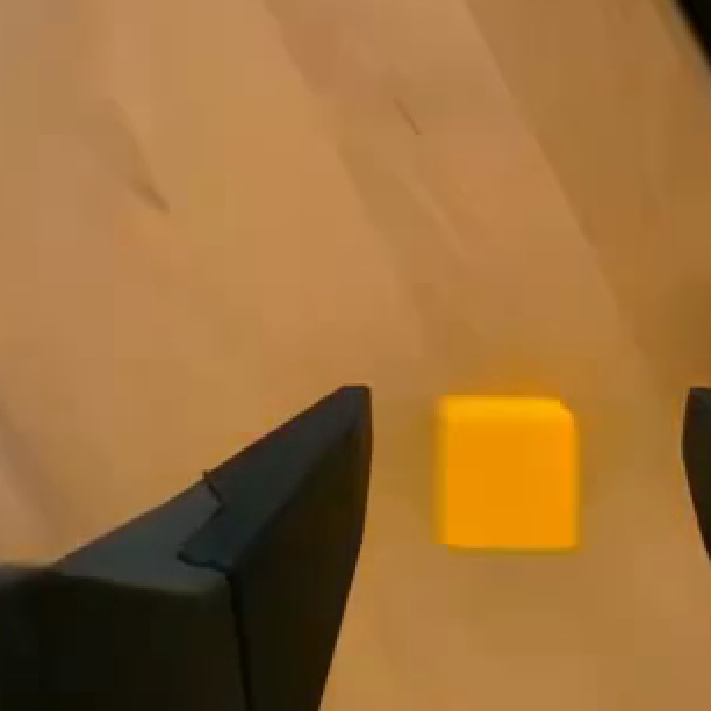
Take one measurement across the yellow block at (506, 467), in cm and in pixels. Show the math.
Actual span: about 3.7 cm
Opposite edges: (506, 396), (506, 551)
Apparent span = 551 - 396 = 155 px
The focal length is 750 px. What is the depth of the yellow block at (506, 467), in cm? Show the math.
Depth = focal length * actual span / apparent span = 750 * 3.7 / 155 = 17.9 cm
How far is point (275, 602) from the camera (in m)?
0.071
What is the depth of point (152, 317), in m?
0.213
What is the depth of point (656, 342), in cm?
21.3
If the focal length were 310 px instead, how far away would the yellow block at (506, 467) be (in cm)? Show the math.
Depth = focal length * actual span / apparent span = 310 * 3.7 / 155 = 7.4 cm
